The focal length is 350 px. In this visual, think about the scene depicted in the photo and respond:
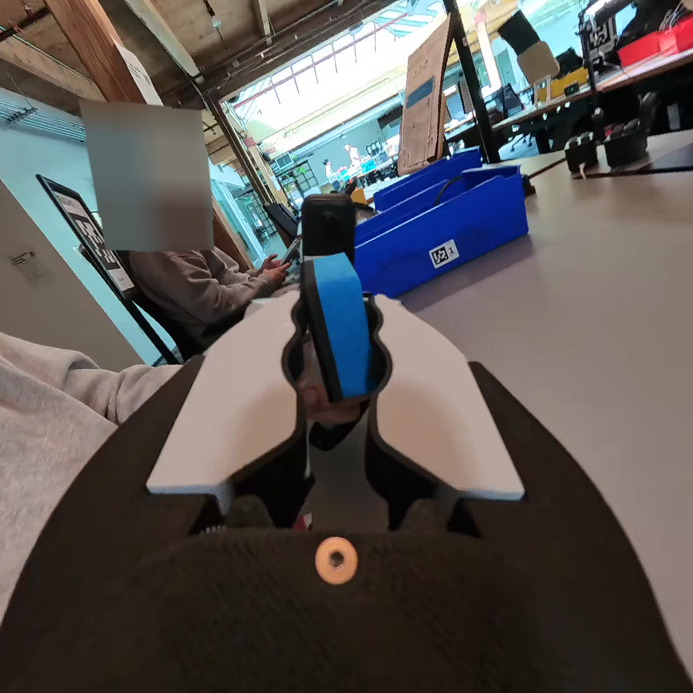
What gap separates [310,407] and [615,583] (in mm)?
220

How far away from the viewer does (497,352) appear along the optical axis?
329mm

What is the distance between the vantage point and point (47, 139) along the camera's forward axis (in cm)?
395.6

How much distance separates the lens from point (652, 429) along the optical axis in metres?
0.210

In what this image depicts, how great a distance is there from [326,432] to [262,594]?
23.4 cm

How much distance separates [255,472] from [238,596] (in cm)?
2.1

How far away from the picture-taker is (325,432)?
281 mm

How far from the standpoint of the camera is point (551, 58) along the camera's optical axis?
210.2 centimetres

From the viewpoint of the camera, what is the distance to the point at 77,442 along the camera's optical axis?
316 mm

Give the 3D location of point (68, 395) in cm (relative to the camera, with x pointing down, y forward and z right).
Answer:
(4.9, 36.9, -29.3)

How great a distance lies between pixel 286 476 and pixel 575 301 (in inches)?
14.16

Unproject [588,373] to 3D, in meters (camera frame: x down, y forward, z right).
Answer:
(0.018, 0.263, 0.176)

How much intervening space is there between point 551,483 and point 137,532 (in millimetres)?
73

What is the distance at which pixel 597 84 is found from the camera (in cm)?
191.6

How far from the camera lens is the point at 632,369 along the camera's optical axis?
249 millimetres

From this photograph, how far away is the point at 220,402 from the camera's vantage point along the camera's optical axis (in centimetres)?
8.2

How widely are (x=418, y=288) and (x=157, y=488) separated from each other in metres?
0.518

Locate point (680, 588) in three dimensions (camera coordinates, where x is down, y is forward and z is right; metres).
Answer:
(0.096, 0.154, 0.134)
